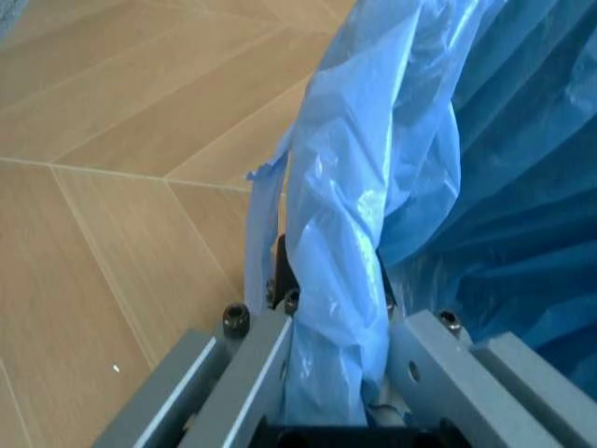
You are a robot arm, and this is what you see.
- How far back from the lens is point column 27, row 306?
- About 42 cm from the camera.
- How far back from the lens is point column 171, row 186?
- About 53 cm from the camera.
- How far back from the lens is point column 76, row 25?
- About 66 cm from the camera.
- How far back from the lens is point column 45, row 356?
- About 40 cm from the camera.
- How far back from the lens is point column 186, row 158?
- About 55 cm from the camera.
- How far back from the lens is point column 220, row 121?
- About 60 cm from the camera.
